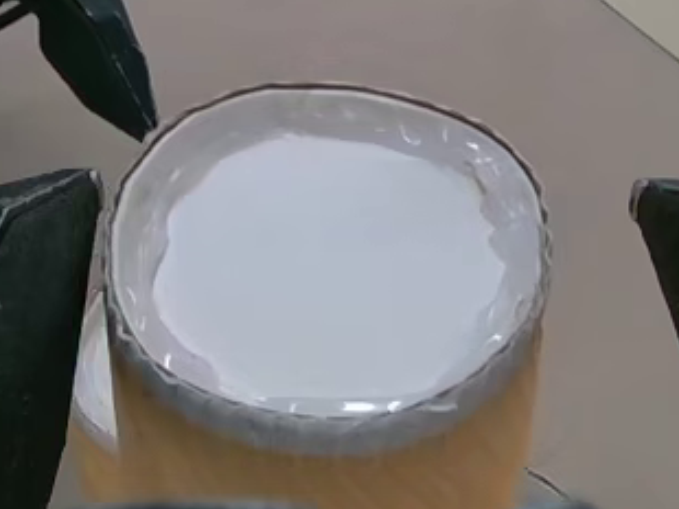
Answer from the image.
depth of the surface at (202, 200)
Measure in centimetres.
10.4
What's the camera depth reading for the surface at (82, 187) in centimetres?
10.6
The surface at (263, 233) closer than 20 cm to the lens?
Yep
